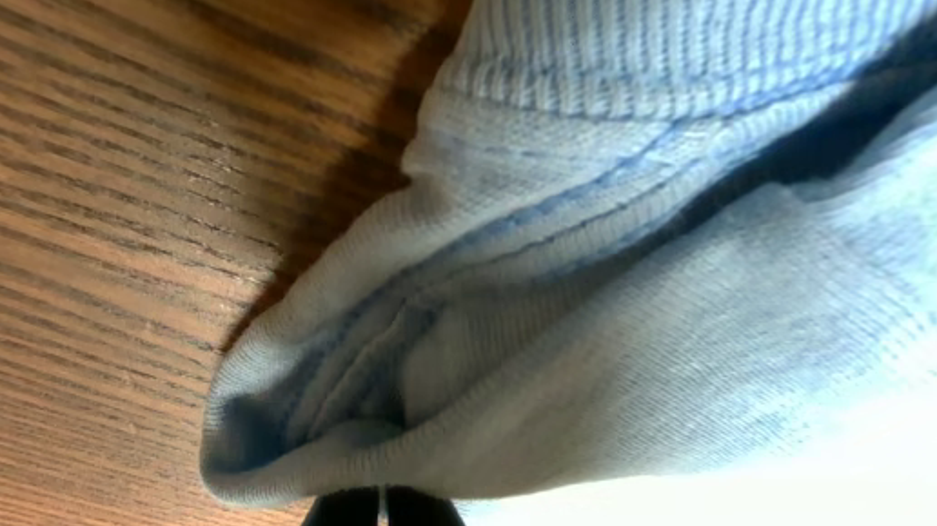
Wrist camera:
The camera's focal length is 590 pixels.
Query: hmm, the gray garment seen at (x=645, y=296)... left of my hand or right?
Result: right
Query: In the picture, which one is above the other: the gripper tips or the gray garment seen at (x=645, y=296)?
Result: the gray garment seen at (x=645, y=296)
